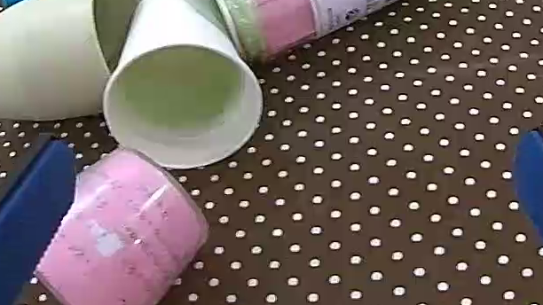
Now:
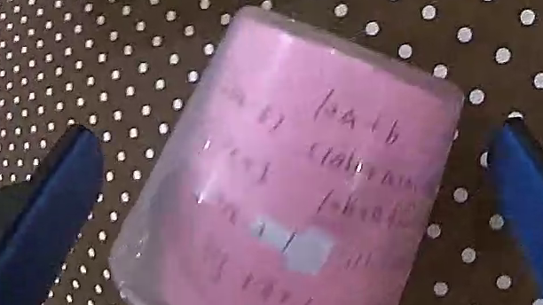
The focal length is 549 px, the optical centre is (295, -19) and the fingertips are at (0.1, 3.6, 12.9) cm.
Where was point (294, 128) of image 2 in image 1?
[125, 191]
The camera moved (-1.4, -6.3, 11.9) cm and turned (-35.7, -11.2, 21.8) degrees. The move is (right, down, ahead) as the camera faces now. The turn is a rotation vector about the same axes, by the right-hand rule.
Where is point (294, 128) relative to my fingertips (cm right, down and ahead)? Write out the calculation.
In image 1: (125, 191)
Lens distortion: too large to triangulate
Estimated depth ≈ 9.7 cm
Right of the camera = (x − centre x) × depth ÷ focal length = (294 − 295) × 9.7 ÷ 549 = 0.0 cm
Down from the camera = (y − centre y) × depth ÷ focal length = (128 − (-19)) × 9.7 ÷ 549 = 2.6 cm
From the fingertips = (right, down, depth) − fingertips = (0.0, 2.6, 9.7) − (0.1, 3.6, 12.9) = (-0.1, -1.0, -3.2) cm
Is that point where the fingertips would close? maybe
